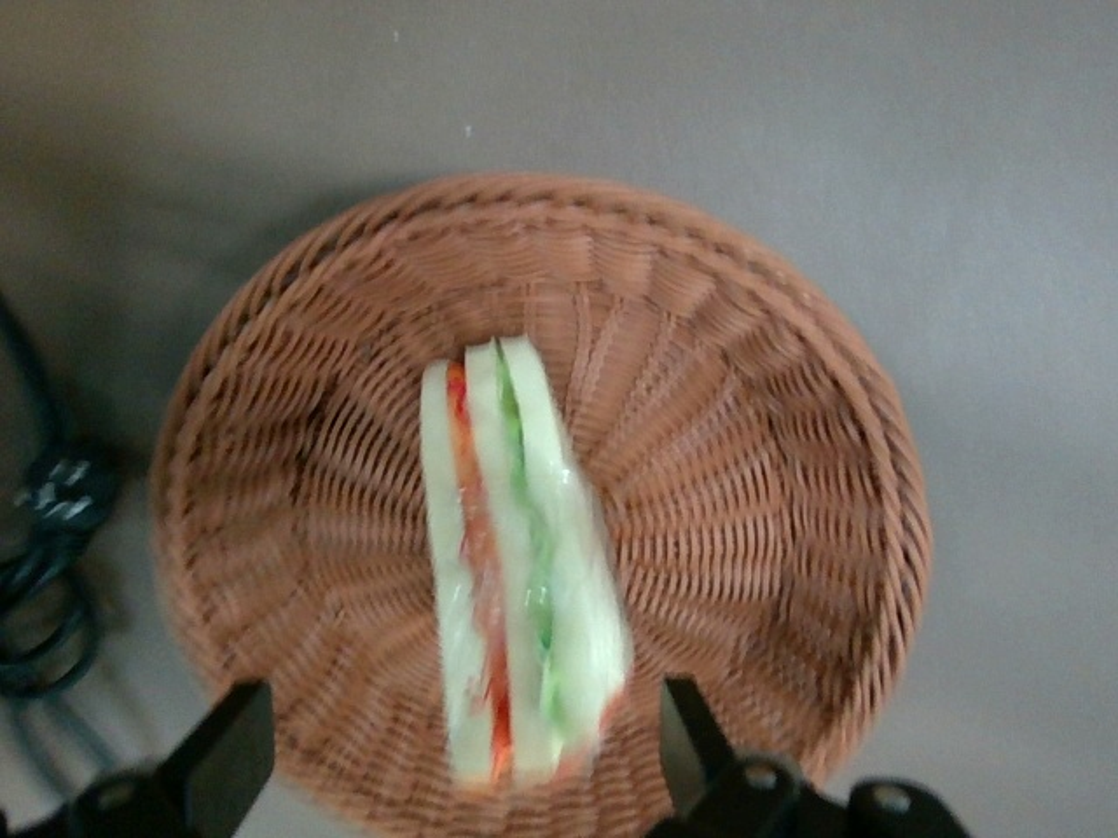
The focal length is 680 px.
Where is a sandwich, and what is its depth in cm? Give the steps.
Pixel: (516, 559)
Edges: (506, 339), (546, 781)
Span in pixels = sqrt((546 - 506)**2 + (781 - 339)**2) = 444 px
Actual span ~ 14.8 cm
Distance = focal length * actual span / span in pixels = 680 * 14.8 / 444 = 22.7 cm
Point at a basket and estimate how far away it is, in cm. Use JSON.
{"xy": [771, 439], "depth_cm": 28.1}
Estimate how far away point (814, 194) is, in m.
0.266
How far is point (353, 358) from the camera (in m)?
0.278
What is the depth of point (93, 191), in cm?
27.8
